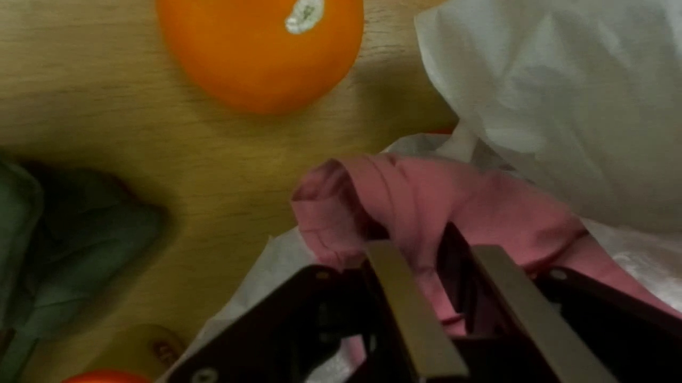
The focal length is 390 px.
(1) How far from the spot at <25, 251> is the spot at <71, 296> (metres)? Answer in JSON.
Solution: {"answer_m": 0.032}
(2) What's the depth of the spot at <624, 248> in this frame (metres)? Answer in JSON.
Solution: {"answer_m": 0.149}
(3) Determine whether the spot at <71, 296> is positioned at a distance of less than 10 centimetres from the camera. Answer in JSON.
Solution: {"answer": false}
